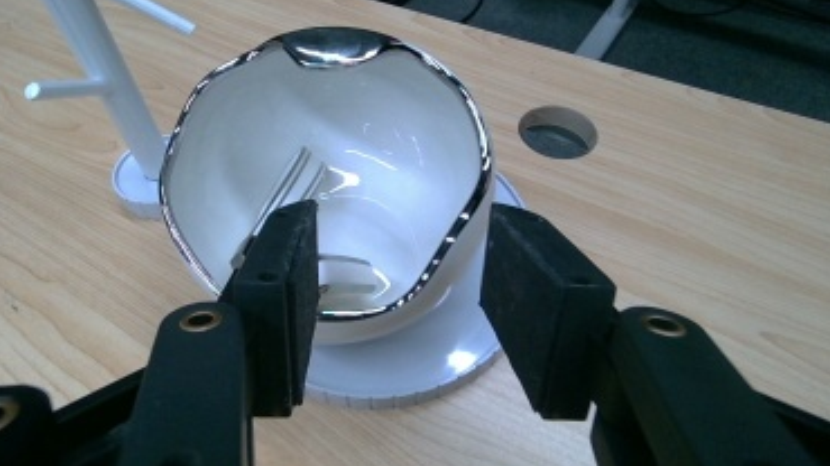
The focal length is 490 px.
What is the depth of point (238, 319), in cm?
7.1
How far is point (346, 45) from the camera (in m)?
0.188
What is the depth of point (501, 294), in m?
0.095
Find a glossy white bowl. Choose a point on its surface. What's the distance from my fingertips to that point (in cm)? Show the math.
Where the fingertips would meet: pixel (401, 254), depth: about 11.2 cm
Glossy white bowl: pixel (335, 119), depth: about 24.9 cm
Forward = object depth - fingertip depth = 24.9 - 11.2 = 13.7 cm
Right of the fingertips: about -2.3 cm
Down from the fingertips: about -6.1 cm
Straight-line distance = sqrt(forward^2 + right^2 + down^2) = sqrt(13.7^2 + (-2.3)^2 + (-6.1)^2) = 15.2 cm
